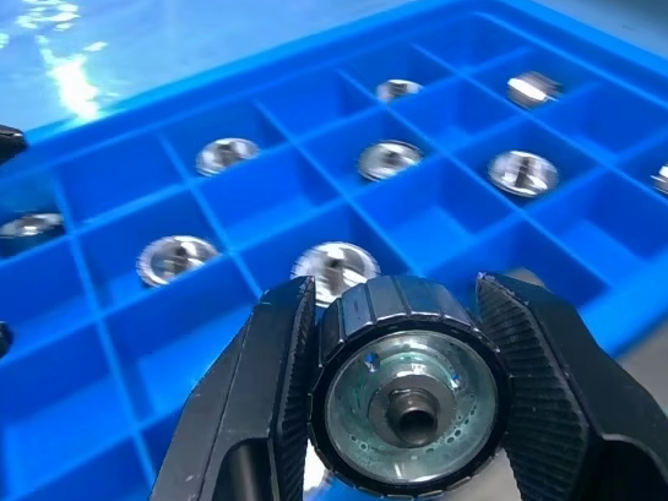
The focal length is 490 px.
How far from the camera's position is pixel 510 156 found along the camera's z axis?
0.24m

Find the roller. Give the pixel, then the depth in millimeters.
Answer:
(406, 398), 75 millimeters

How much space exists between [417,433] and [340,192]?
6.06 inches

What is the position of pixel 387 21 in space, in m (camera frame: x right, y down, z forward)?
(0.032, -0.135, 0.280)

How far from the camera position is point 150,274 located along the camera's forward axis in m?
0.21

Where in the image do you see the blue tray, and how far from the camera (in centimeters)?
[202,201], 22.1 centimeters

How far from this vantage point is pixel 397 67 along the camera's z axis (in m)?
0.30

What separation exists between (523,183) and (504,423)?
0.18m

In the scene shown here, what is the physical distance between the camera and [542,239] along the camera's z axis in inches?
7.73

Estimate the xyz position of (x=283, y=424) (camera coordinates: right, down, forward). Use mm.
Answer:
(-6, 23, 63)

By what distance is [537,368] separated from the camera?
2.81 inches

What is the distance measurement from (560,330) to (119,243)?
0.20 metres

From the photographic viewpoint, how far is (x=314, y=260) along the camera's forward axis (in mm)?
212

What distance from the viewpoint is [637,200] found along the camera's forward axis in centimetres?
20.8

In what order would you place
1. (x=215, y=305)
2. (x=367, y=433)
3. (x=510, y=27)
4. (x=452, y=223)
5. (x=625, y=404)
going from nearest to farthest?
(x=625, y=404) < (x=367, y=433) < (x=215, y=305) < (x=452, y=223) < (x=510, y=27)

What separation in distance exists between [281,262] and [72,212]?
0.12 m

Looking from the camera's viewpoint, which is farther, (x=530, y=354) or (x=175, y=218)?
(x=175, y=218)

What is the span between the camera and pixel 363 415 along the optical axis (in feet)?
0.27

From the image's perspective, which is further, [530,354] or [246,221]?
[246,221]
